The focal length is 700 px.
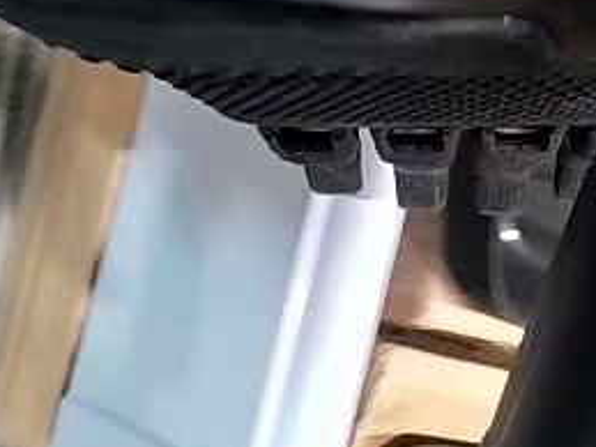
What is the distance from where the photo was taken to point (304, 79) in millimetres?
89

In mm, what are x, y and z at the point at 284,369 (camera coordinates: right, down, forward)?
(-4, 54, 263)

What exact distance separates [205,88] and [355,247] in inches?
6.28

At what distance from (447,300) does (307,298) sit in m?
0.114

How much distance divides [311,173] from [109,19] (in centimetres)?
9.9

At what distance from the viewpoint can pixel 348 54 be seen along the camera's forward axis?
0.067 m

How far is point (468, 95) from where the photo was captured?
9.2 cm

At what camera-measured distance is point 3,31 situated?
0.640 m

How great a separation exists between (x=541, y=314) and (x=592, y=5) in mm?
35

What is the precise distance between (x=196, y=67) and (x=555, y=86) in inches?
1.70

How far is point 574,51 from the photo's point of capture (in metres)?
0.062

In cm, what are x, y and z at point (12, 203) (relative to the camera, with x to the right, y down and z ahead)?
(-23.3, -1.5, 67.1)

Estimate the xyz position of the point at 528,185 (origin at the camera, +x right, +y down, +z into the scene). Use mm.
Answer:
(52, -9, 154)

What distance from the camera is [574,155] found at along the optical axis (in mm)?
141

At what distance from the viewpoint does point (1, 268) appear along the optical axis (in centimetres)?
67.7

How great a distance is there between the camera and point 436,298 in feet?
1.143

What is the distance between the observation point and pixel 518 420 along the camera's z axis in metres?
0.077

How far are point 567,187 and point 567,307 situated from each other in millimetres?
91
